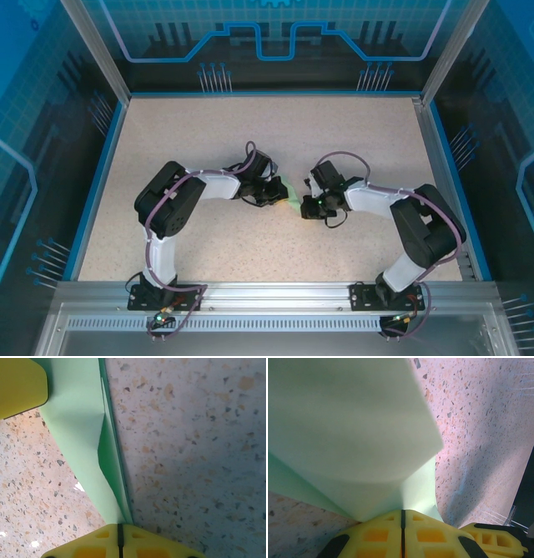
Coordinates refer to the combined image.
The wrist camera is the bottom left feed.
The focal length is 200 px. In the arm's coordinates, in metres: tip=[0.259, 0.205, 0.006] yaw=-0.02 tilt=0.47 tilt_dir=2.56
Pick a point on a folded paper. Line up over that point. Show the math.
Folded paper: at (84, 433)
Spot straight below the gripper: (123, 532)
Offset right in the picture ≈ -0.018 m
Offset up in the picture ≈ 0.046 m
Picture right, in the arm's axes = (cos(yaw), sin(yaw)) = (cos(-0.02), sin(-0.02)) = (1.000, -0.020)
Picture up, in the arm's axes = (-sin(yaw), cos(yaw)) = (0.020, 1.000)
Move = offset right × picture right + offset up × picture up = -0.018 × (1.000, -0.020) + 0.046 × (0.020, 1.000) = (-0.017, 0.046) m
New position = tip + move = (0.259, 0.205) + (-0.017, 0.046) = (0.242, 0.251) m
Distance to move = √((-0.017)² + 0.046²) = 0.049 m
Already lined up (within 0.02 m)? 0.049 ≥ 0.02, so no
